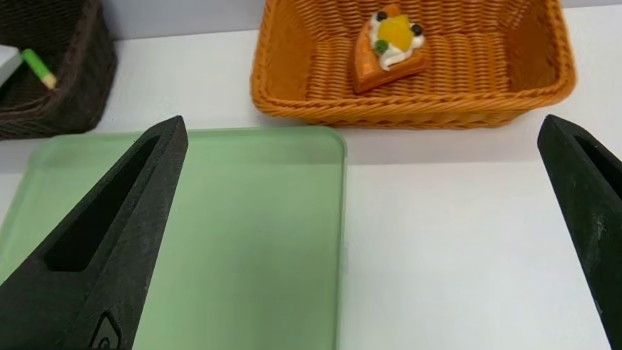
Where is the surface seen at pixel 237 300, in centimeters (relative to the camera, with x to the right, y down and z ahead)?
(-6.8, 11.7, 44.0)

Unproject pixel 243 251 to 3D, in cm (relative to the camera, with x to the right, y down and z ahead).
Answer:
(-6.6, 7.5, 46.1)

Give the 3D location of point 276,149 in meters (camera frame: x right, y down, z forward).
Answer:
(-0.037, -0.028, 0.508)

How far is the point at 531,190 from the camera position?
1.433 ft

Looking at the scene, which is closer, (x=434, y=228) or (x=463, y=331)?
(x=463, y=331)

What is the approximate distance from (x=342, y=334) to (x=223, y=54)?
37.7cm

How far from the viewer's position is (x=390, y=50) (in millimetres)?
468

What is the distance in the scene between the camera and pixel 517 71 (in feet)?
1.550

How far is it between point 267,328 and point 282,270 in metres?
0.054

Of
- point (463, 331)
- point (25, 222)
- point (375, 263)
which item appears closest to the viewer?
point (463, 331)

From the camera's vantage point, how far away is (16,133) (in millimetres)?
559

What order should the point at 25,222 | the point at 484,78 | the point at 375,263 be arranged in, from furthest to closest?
1. the point at 25,222
2. the point at 484,78
3. the point at 375,263

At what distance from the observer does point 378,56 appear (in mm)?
477

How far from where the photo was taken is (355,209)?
0.461m

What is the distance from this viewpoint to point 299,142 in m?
0.506

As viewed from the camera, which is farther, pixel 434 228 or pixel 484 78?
pixel 484 78

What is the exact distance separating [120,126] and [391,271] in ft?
1.214

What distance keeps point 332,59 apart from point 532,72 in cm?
22.0

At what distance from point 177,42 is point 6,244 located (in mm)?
318

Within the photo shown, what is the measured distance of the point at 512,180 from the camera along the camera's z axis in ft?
1.460

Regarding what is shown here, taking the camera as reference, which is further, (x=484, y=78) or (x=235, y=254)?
(x=484, y=78)

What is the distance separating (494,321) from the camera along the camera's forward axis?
0.391 meters

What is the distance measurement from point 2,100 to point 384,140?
1.656 feet
